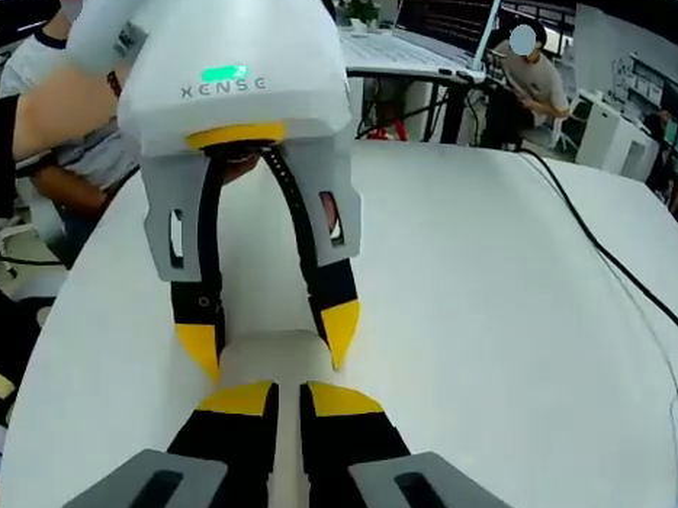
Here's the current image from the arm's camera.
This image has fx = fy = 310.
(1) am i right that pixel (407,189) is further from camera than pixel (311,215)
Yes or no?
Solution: Yes
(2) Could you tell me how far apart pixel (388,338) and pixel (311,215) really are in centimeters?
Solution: 9.9 cm
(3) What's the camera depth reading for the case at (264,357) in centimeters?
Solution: 14.5 cm
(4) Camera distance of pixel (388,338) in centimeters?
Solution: 18.8 cm
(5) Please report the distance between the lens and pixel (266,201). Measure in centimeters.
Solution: 28.1 cm
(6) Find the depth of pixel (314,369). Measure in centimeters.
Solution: 14.7 cm
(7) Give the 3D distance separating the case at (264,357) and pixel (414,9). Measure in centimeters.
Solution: 60.9 cm
